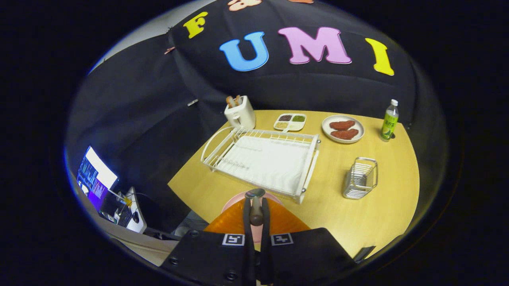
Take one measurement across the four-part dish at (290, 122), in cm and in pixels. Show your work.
Physical span ~ 16.0 cm
Opposite edges: (274, 122), (305, 122)
Span in the image = 305 - 274 = 31 px
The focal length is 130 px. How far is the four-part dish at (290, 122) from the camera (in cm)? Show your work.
Depth = focal length * physical span / span in the image = 130 * 16.0 / 31 = 67.1 cm
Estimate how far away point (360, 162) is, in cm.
35.5
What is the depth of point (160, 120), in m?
0.76
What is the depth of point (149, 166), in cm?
72.1
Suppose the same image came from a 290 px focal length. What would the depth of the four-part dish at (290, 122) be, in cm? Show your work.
Depth = focal length * physical span / span in the image = 290 * 16.0 / 31 = 149.7 cm
